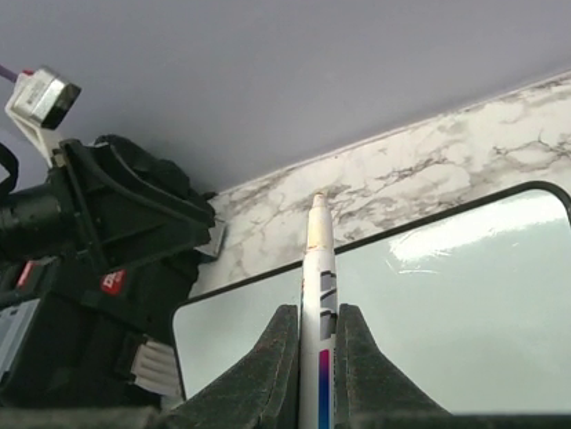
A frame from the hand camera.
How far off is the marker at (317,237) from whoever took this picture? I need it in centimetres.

The depth is 16.4 centimetres.

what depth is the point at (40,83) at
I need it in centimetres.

I'd estimate 43.4 centimetres.

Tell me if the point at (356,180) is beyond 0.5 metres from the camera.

Yes.

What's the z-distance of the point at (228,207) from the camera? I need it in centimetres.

I'd estimate 92.2 centimetres.

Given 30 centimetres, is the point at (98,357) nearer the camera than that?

No.

